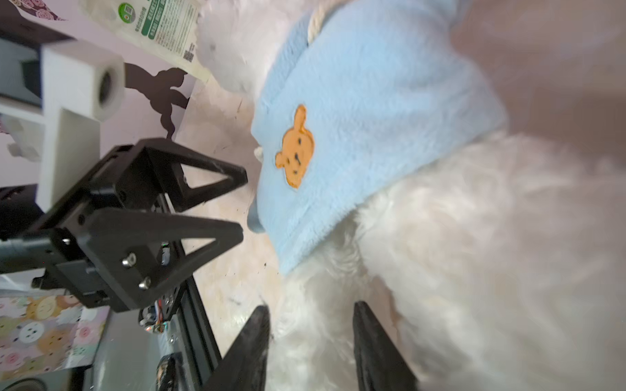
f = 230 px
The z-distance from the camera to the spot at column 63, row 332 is 24 in.
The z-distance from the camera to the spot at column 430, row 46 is 3 in.
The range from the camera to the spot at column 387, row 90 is 3 in.
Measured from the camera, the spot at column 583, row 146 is 4 in away.
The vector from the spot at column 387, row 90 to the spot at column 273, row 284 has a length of 8 in.
